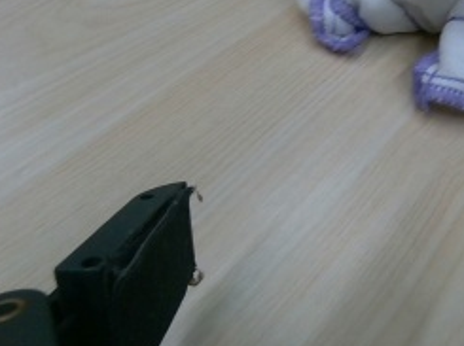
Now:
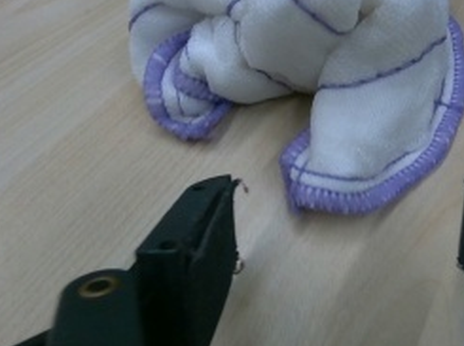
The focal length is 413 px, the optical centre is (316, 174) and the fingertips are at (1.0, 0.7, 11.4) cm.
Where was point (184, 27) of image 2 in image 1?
out of view
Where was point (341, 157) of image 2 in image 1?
out of view
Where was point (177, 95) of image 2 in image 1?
[333, 16]
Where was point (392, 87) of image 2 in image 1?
out of view
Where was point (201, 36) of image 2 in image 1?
out of view
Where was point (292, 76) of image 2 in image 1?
[427, 10]
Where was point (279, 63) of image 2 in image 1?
out of view
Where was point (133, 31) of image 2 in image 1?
out of view
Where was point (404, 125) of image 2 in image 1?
out of view
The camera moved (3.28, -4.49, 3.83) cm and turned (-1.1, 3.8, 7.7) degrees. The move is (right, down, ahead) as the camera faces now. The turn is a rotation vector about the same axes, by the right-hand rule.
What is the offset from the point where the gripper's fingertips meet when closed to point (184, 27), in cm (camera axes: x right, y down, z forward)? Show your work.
Same point in image 1: out of view, so can't triangulate
Depth ~ 14.3 cm
Right of the camera = (x - centre x) * depth / focal length = (184 - 316) * 14.3 / 413 = -4.6 cm
Down from the camera = (y - centre y) * depth / focal length = (27 - 174) * 14.3 / 413 = -5.1 cm
Offset = (right, down, depth) - fingertips = (-4.6, -5.1, 14.3) - (1.0, 0.7, 11.4) = (-5.6, -5.8, 2.9) cm
If I closed now, would that point be between the fingertips? no
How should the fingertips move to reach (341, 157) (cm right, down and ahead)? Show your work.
Same point in image 1: out of view, so can't triangulate
Depth ~ 12.1 cm
Right of the camera = (x - centre x) * depth / focal length = (341 - 316) * 12.1 / 413 = 0.7 cm
Down from the camera = (y - centre y) * depth / focal length = (157 - 174) * 12.1 / 413 = -0.5 cm
Offset = (right, down, depth) - fingertips = (0.7, -0.5, 12.1) - (1.0, 0.7, 11.4) = (-0.3, -1.2, 0.7) cm
If I closed now, would that point be between the fingertips? maybe
